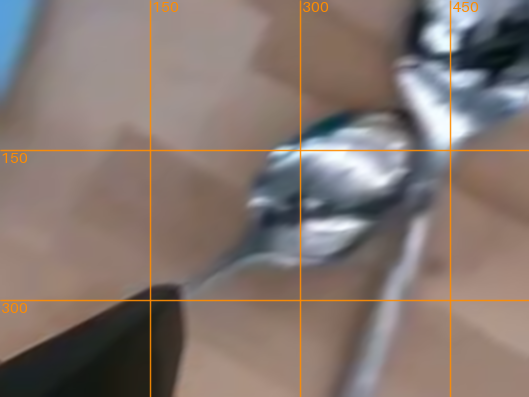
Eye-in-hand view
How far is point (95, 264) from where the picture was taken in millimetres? I'd say 193 mm.
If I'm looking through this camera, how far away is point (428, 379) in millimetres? Looks like 193 mm.
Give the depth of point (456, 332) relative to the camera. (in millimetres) That's 190 mm.
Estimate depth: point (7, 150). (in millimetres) 189 mm from the camera.
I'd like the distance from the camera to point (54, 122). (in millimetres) 187 mm.
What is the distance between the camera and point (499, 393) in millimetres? I'd say 192 mm.
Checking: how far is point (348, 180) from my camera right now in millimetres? Point (348, 180) sits about 178 mm away.
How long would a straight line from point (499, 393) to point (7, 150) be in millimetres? approx 154 mm
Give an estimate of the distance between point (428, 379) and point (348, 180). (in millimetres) Around 66 mm, point to point.
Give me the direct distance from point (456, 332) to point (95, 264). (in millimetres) About 103 mm, straight-line.
